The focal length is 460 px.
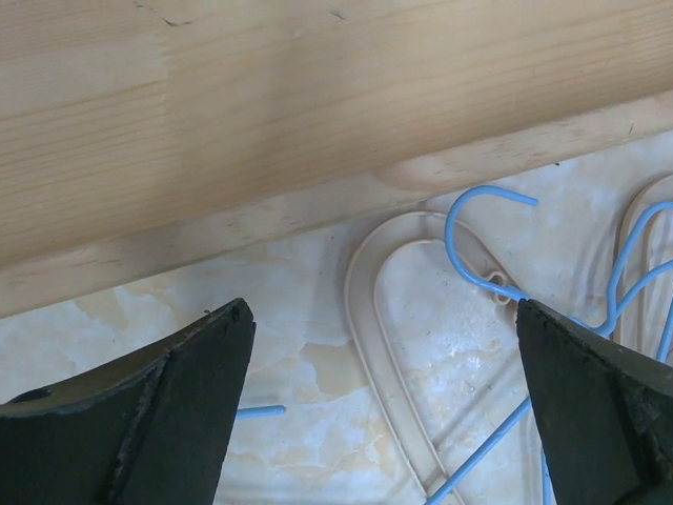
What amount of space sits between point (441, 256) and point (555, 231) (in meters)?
0.064

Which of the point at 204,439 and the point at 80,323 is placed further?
the point at 80,323

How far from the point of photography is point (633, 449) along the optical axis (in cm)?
7.4

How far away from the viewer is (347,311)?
0.217 meters

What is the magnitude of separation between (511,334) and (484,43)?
14.7 cm

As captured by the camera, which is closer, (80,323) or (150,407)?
(150,407)

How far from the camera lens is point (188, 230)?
6.45 inches

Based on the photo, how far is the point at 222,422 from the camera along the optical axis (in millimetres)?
125

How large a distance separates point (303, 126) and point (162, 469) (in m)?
0.156

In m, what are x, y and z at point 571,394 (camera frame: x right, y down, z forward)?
(0.054, 0.033, 0.099)

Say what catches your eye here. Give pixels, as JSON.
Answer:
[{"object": "beige hanger", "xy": [357, 306]}, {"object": "blue hook", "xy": [461, 198]}]

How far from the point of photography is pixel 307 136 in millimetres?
212

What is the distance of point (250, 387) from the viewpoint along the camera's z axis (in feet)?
0.722

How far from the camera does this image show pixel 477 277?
0.690 feet

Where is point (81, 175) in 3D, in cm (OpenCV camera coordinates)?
(-10.8, -3.3, 20.6)

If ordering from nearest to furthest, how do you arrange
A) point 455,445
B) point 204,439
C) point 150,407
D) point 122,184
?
point 150,407 → point 204,439 → point 122,184 → point 455,445

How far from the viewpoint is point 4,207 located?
204mm

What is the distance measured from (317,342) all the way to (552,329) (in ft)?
0.424
